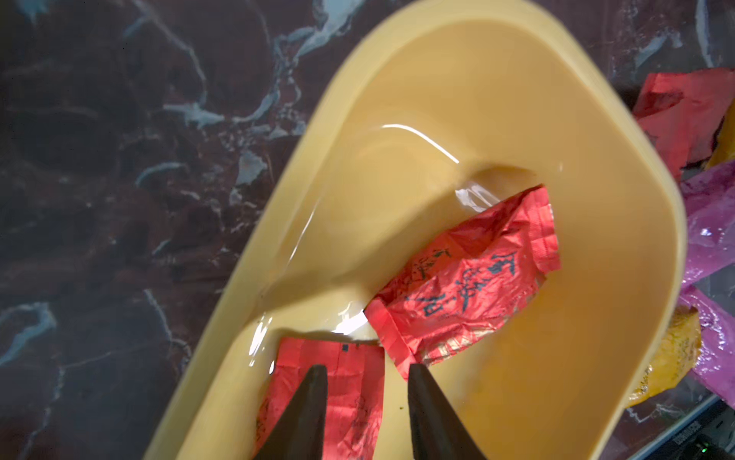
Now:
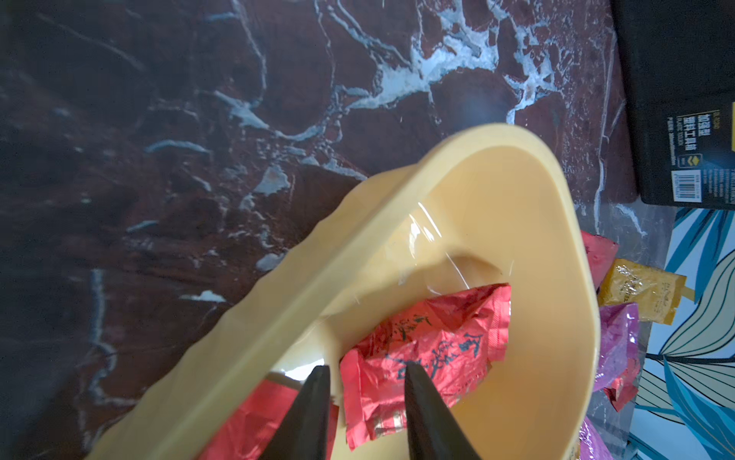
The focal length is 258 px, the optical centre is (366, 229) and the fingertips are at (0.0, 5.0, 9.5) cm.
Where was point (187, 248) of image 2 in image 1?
[203, 253]
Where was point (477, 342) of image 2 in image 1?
[511, 260]
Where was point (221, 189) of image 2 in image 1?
[207, 193]
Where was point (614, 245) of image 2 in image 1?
[731, 73]
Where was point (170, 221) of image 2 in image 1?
[180, 235]
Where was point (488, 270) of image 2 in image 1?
[519, 174]
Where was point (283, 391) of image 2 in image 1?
[326, 346]
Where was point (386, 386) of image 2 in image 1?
[418, 324]
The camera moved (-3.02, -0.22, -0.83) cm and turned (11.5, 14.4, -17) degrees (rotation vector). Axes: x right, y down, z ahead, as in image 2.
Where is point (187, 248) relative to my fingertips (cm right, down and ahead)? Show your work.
Same point in image 1: (203, 253)
Lens distortion: small
Corrected for the turn = (203, 253) rotated by (-11.5, -14.4, 17) degrees = (79, 245)
Disparity in x = 79 - 187 = -108 px
Pixels from centre = 79 - 366 = -287 px
Depth = (focal length × move right - pixels from centre × move ahead) / disparity = (258 × (-3.02) - (-287) × (-0.83)) / (-108) = (-779.16 - 238.21) / (-108) = -1017.37 / (-108) = 9.4 cm
Right of the camera = (x - centre x) × depth / focal length = (187 - 366) × 9.4 / 258 = -6.5 cm
Down from the camera = (y - centre y) × depth / focal length = (248 - 229) × 9.4 / 258 = 0.7 cm
Offset = (right, down, depth) - fingertips = (-6.5, 0.7, 9.4) - (0.0, 5.0, 9.5) = (-6.5, -4.3, -0.1) cm
Between the fingers? no
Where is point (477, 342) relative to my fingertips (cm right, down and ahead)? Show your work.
Same point in image 1: (511, 260)
Lens distortion: small
Corrected for the turn = (511, 260) rotated by (-11.5, -14.4, 17) degrees = (419, 339)
Disparity in x = 419 - 477 = -58 px
Pixels from centre = 419 - 366 = 53 px
Depth = (focal length × move right - pixels from centre × move ahead) / disparity = (258 × (-3.02) - 53 × (-0.83)) / (-58) = (-779.16 - (-43.99)) / (-58) = -735.17 / (-58) = 12.7 cm
Right of the camera ≈ 5.5 cm
Down from the camera ≈ 5.2 cm
Offset = (right, down, depth) - fingertips = (5.5, 5.2, 12.7) - (0.0, 5.0, 9.5) = (5.5, 0.2, 3.2) cm
Between the fingers? no
